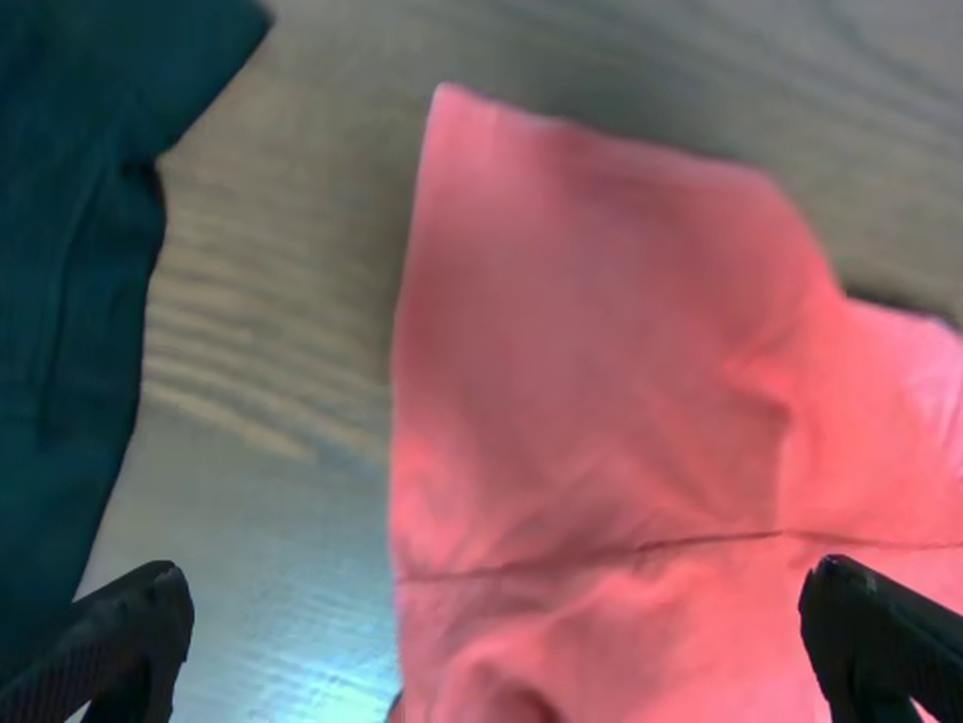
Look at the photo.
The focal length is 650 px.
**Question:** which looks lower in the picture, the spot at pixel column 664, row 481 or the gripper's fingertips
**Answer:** In the picture, the gripper's fingertips appear lower than the spot at pixel column 664, row 481.

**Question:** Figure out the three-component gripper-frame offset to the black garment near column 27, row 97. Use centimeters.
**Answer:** Should be 18.8 cm left, 5.4 cm up and 20.6 cm forward.

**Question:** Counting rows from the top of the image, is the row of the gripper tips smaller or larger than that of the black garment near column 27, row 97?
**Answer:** The row number is larger for the gripper tips.

